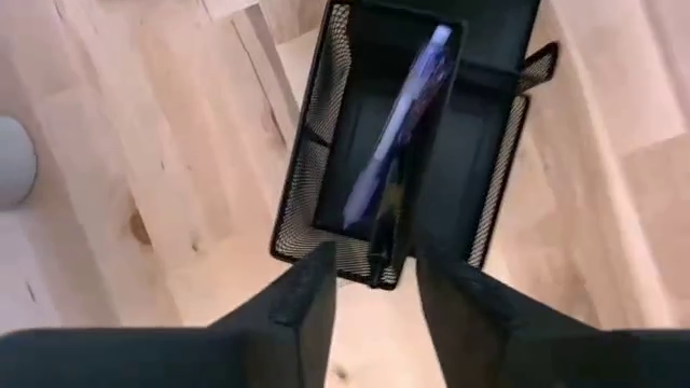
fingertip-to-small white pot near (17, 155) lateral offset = Left 9 inches.
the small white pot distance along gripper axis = 5 inches.
